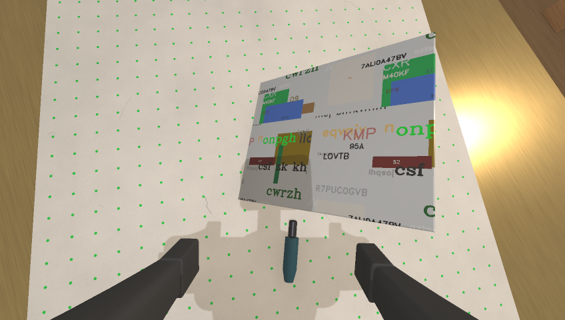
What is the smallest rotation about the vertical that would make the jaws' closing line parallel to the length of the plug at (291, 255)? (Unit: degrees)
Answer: Approximately 87°.
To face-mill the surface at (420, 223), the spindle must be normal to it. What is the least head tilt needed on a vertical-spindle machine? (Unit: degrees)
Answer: Approximately 41°.
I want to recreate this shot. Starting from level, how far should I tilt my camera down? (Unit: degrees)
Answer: Approximately 77°.
